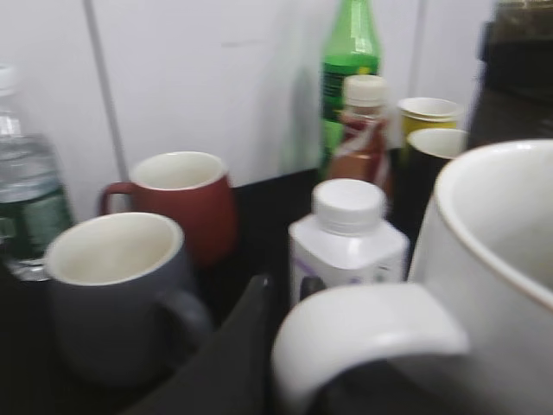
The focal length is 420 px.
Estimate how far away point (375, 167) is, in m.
0.334
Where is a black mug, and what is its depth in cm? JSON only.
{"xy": [432, 156], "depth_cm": 38.4}
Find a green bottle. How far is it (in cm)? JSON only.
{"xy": [351, 60], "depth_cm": 41.7}
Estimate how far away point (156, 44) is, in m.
0.407
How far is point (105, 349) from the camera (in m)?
0.244
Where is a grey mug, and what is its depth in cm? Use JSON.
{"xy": [112, 294], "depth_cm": 23.2}
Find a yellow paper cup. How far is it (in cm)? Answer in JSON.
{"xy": [428, 112], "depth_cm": 54.7}
